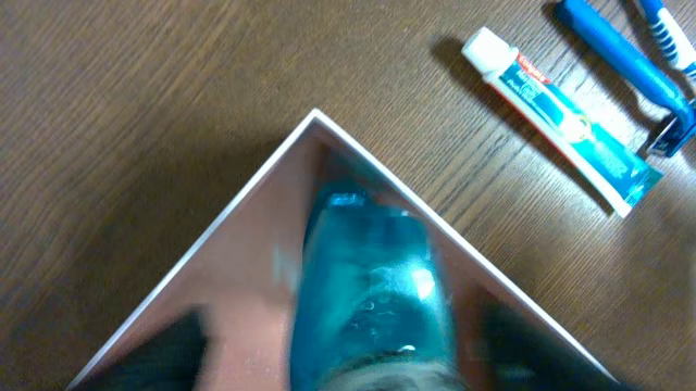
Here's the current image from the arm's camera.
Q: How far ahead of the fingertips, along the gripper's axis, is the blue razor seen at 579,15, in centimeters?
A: Projected onto the approach axis, the distance from the fingertips to the blue razor seen at 579,15 comes to 15.3 cm.
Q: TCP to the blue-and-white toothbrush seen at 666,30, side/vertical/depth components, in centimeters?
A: In gripper coordinates, the offset from the fingertips to the blue-and-white toothbrush seen at 666,30 is 18.4 cm right, 6.9 cm up and 15.5 cm forward.
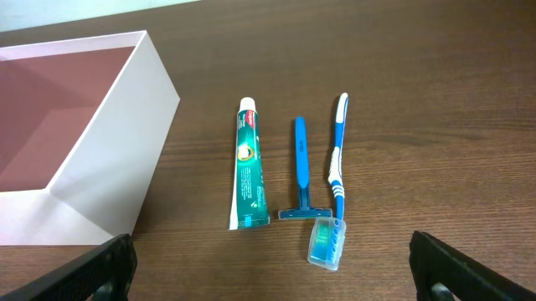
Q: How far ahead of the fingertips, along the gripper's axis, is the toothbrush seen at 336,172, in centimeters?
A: Projected onto the approach axis, the distance from the fingertips to the toothbrush seen at 336,172 comes to 13.7 cm.
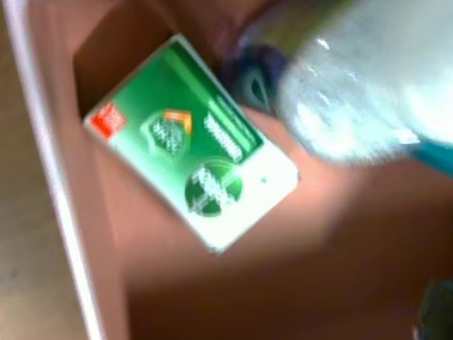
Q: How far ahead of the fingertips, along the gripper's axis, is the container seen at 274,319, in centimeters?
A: Projected onto the approach axis, the distance from the fingertips to the container seen at 274,319 comes to 11.8 cm.
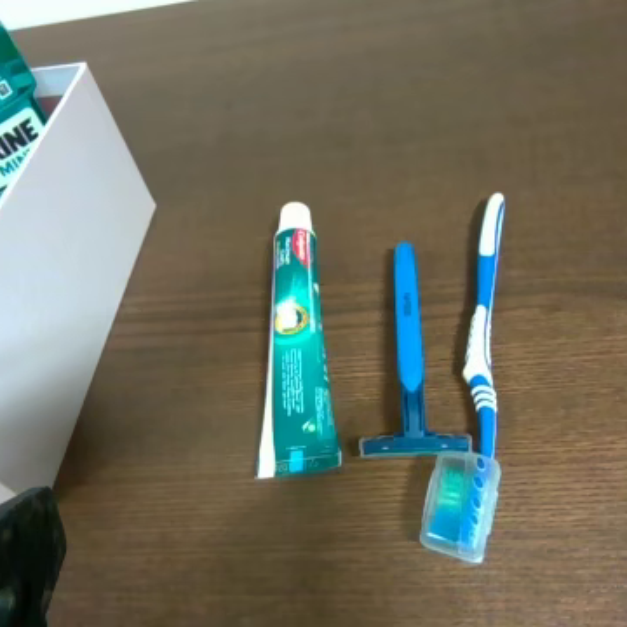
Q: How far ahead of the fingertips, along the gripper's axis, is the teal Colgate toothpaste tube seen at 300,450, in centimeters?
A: Projected onto the approach axis, the distance from the fingertips to the teal Colgate toothpaste tube seen at 300,450 comes to 10.8 cm.
